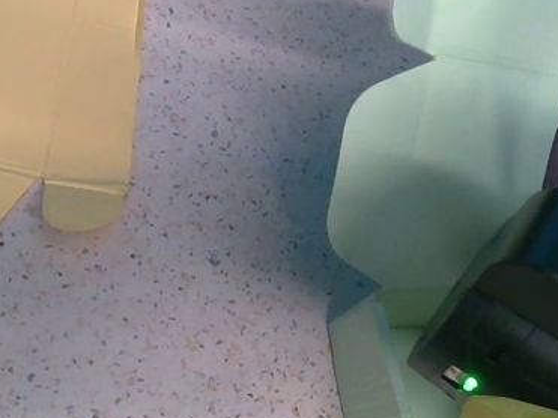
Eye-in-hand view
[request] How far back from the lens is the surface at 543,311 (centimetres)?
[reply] Roughly 15.5 cm.
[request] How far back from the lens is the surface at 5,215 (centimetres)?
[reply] Roughly 24.1 cm.
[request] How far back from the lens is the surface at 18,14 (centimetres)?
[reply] Roughly 28.7 cm.
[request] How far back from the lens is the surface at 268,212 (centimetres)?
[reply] Roughly 30.8 cm.
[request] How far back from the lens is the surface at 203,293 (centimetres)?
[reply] Roughly 27.0 cm.
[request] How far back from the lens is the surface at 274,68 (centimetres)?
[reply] Roughly 35.6 cm.
